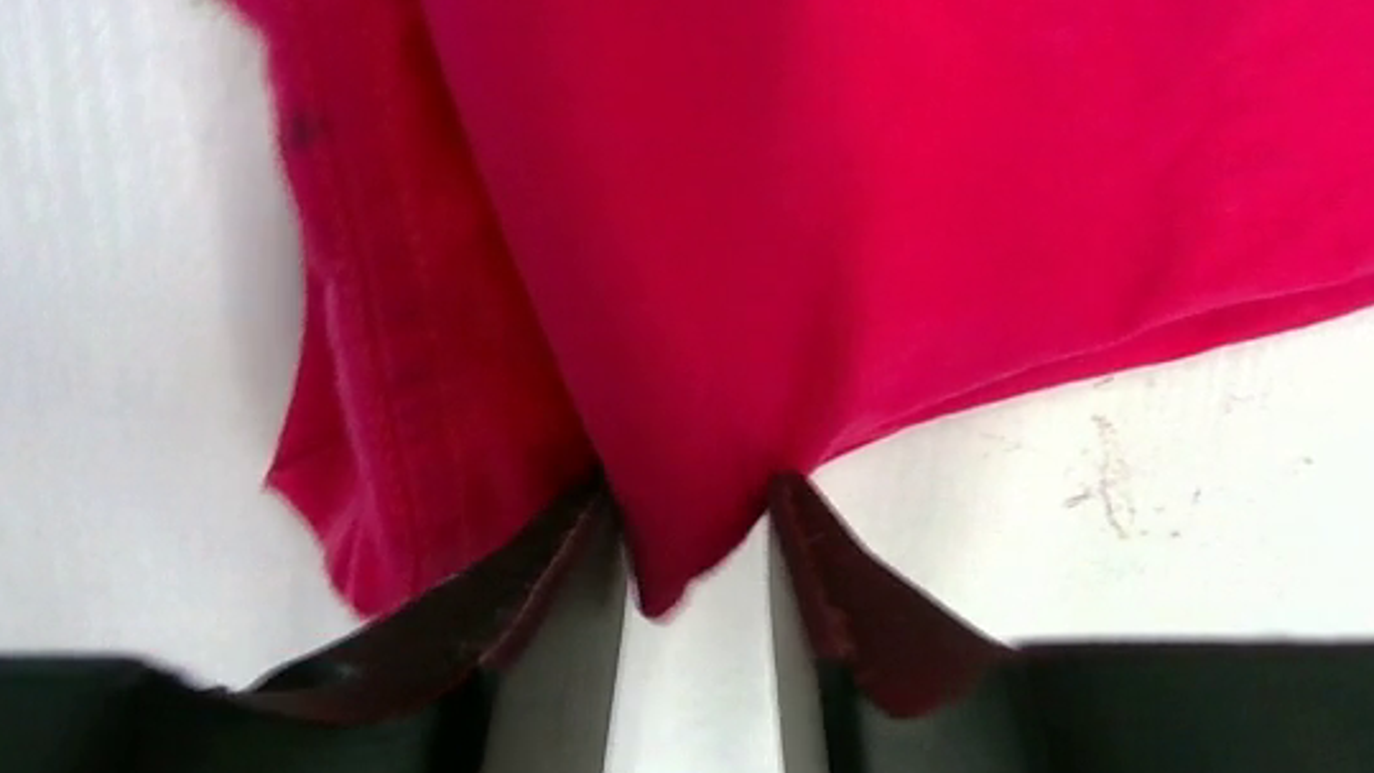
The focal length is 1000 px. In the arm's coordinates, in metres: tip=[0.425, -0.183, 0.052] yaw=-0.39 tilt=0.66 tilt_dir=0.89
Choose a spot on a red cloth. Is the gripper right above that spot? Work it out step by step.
Red cloth: pixel (896, 88)
Where the gripper would land: (699, 492)
Offset right in the picture: about 0.030 m
Offset up in the picture: about 0.058 m
Picture right, in the arm's axes = (cos(yaw), sin(yaw)) = (cos(-0.39), sin(-0.39)) = (0.925, -0.380)
Picture up, in the arm's axes = (-sin(yaw), cos(yaw)) = (0.380, 0.925)
Move = offset right * picture right + offset up * picture up = 0.030 * (0.925, -0.380) + 0.058 * (0.380, 0.925) = (0.050, 0.042) m
Target = tip + move = (0.425, -0.183) + (0.050, 0.042) = (0.475, -0.141) m
Length of the move = sqrt(0.050^2 + 0.042^2) = 0.065 m
Lined up (within 0.02 m)? 0.065 >= 0.02, so no
